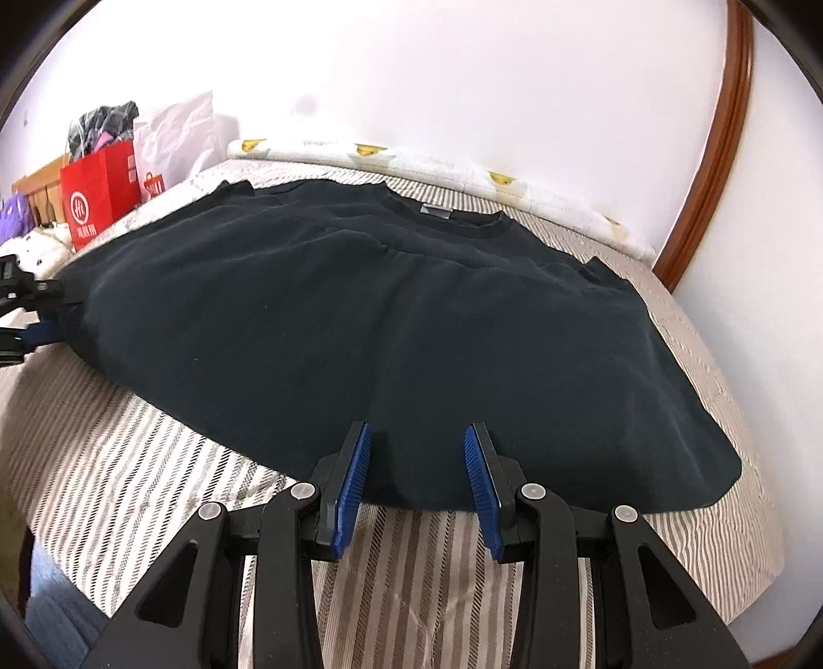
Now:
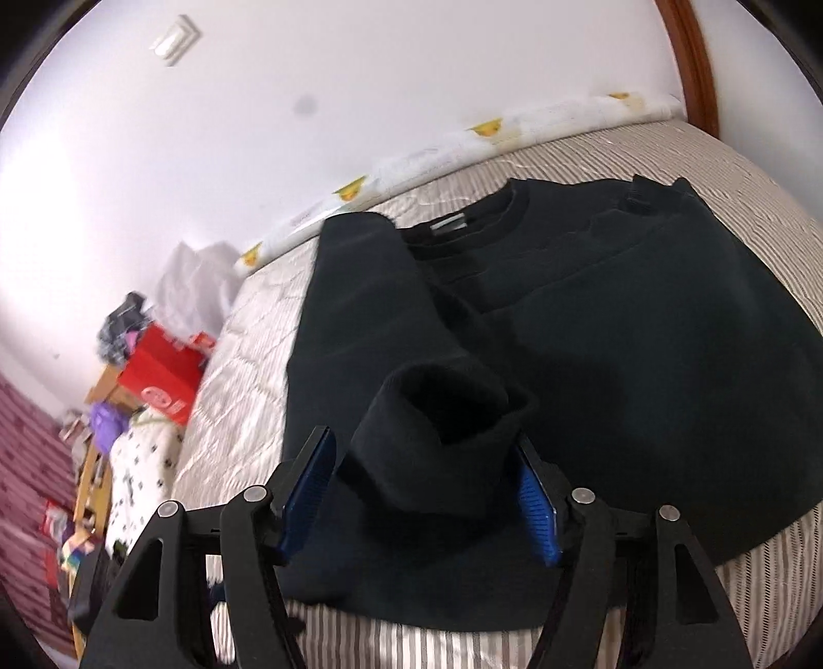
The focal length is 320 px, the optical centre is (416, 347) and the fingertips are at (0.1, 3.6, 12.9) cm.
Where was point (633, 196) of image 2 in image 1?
[588, 268]
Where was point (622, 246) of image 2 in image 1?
[565, 280]
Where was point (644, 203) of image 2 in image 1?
[594, 275]
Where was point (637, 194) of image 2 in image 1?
[591, 267]
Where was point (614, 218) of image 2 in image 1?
[567, 270]
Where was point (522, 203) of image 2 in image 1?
[500, 229]
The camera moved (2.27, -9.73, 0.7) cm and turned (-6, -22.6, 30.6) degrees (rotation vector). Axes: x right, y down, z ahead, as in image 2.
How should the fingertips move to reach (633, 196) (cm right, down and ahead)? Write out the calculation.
Match in image 1: (588, 268)
Lens distortion: noticeable, but triangulation still works here
Corrected for the turn = (588, 268) rotated by (6, 22.6, -30.6) degrees = (702, 47)
Disparity in y = 47 - 196 = -149 px
Pixels from centre = 47 - 347 = -300 px
Depth = (focal length * move down - pixels from centre * move ahead) / disparity = (320 * (-9.73) - (-300) * 0.7) / (-149) = (-3113.6 - (-210)) / (-149) = -2903.6 / (-149) = 19.5 cm
Right of the camera: about 17.8 cm
Down from the camera: about -12.4 cm
From the fingertips = (right, down, depth) - fingertips = (17.8, -12.4, 19.5) - (0.1, 3.6, 12.9) = (17.7, -16.0, 6.6) cm
Between the fingers? no
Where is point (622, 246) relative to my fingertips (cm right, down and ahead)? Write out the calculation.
Match in image 1: (565, 280)
Lens distortion: noticeable, but triangulation still works here
Corrected for the turn = (565, 280) rotated by (6, 22.6, -30.6) degrees = (675, 87)
Disparity in y = 87 - 246 = -159 px
Pixels from centre = 87 - 347 = -260 px
Depth = (focal length * move down - pixels from centre * move ahead) / disparity = (320 * (-9.73) - (-260) * 0.7) / (-159) = (-3113.6 - (-182)) / (-159) = -2931.6 / (-159) = 18.4 cm
Right of the camera: about 14.6 cm
Down from the camera: about -7.2 cm
From the fingertips = (right, down, depth) - fingertips = (14.6, -7.2, 18.4) - (0.1, 3.6, 12.9) = (14.5, -10.8, 5.5) cm
Between the fingers? no
